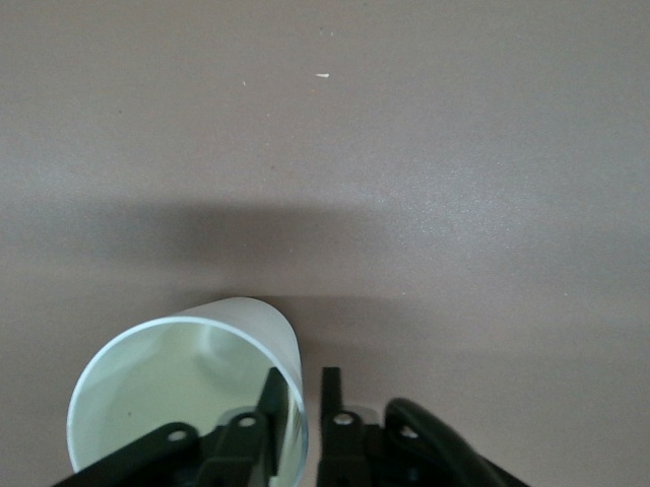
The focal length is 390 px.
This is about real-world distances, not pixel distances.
the spot at (295, 234) to the spot at (125, 24) straight line	13.3 cm.
depth diff the spot at (125, 24) - the spot at (139, 328)	7.3 cm.
camera-to-spot at (327, 442) distance	10.6 cm.
the spot at (124, 145) depth (from camera)	19.5 cm.
the spot at (122, 351) depth (from camera)	13.2 cm.
camera depth of the spot at (295, 234)	19.6 cm.
range the spot at (327, 442) to the spot at (251, 427)	2.4 cm.
